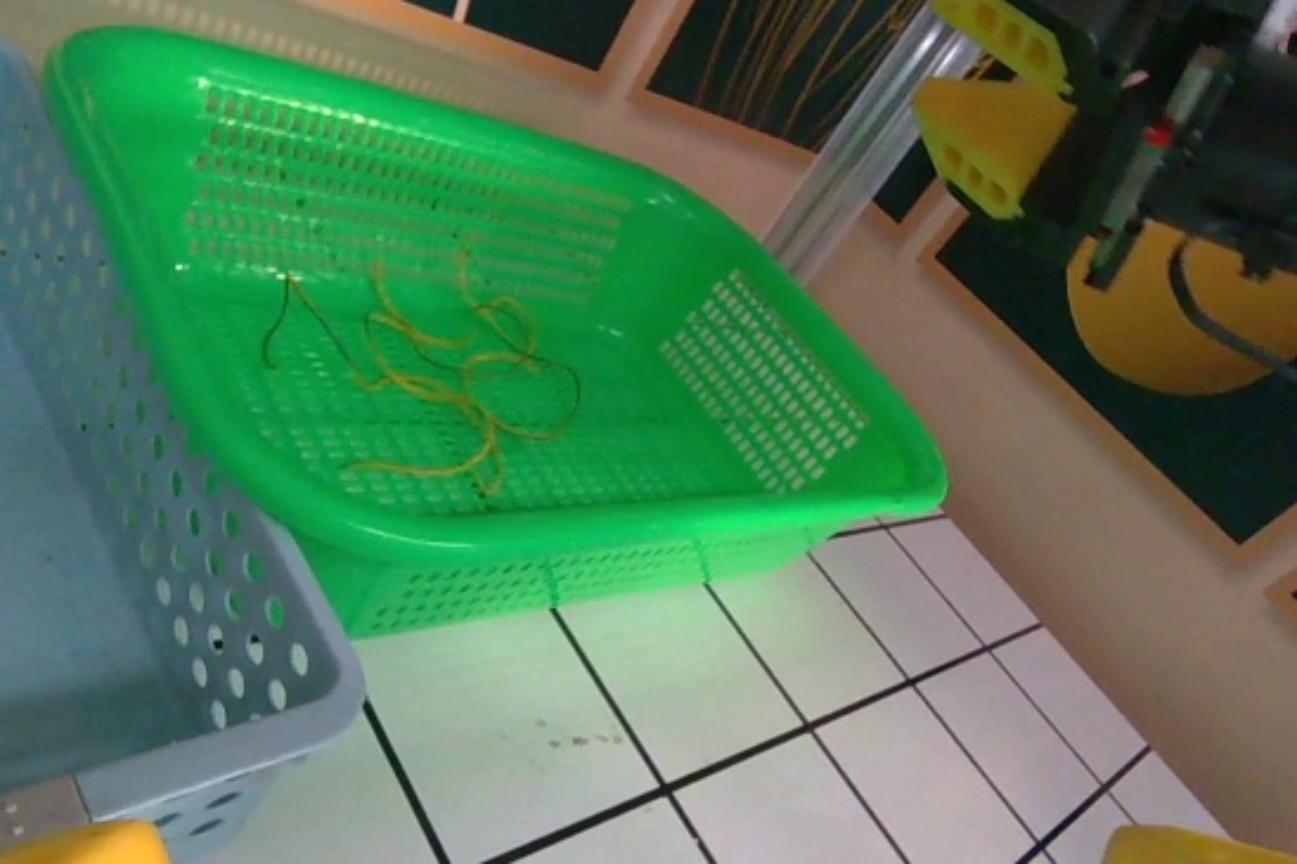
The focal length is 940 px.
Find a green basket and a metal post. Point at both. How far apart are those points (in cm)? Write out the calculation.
Green basket: at (734, 432), depth ≈ 54.6 cm
Metal post: at (872, 140), depth ≈ 75.0 cm
Offset in the image plane ≈ 29.1 cm
Depth offset = 75.0 - 54.6 = 20.4 cm
Total distance = sqrt(offset in the image plane^2 + depth offset^2) = sqrt(29.1^2 + 20.4^2) = 35.5 cm
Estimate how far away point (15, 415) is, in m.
0.317
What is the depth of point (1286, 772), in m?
0.605
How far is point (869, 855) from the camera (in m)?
0.394
